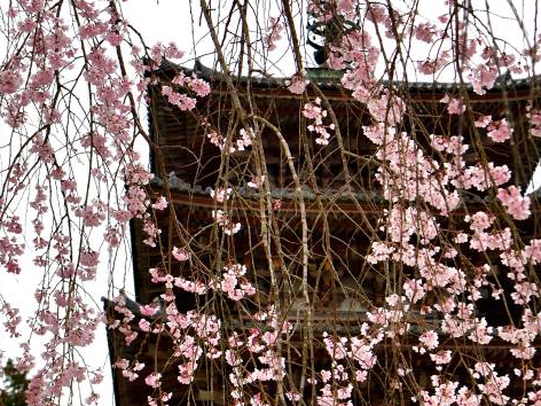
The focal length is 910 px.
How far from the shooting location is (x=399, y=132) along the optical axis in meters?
2.07

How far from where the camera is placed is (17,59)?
3075 millimetres

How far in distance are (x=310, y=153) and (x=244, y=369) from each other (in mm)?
775

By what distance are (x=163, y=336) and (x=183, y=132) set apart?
2.58 metres

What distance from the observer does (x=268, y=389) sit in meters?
6.48

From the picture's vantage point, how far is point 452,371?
280 inches

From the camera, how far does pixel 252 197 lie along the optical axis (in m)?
2.66

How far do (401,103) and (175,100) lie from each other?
5.58 feet

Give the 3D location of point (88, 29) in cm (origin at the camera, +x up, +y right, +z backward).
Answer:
(58, -61, -303)

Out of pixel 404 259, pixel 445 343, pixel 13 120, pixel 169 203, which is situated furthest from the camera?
pixel 445 343

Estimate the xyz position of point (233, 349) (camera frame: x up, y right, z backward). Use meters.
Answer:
(-0.41, -0.10, -2.56)

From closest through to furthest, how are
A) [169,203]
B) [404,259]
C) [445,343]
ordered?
[404,259], [169,203], [445,343]

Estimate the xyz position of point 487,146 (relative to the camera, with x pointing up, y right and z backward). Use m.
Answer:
(0.51, 1.94, -8.07)

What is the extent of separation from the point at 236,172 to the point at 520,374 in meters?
1.63

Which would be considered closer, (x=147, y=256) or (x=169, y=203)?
(x=169, y=203)

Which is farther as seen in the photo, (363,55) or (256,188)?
(363,55)

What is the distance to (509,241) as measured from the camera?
267cm

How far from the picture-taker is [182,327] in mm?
4147

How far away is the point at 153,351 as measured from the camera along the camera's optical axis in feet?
24.6

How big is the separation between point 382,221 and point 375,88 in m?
0.42

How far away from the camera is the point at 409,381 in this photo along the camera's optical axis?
2381 mm

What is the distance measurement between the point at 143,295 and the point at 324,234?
263 inches

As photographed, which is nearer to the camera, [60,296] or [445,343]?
[60,296]
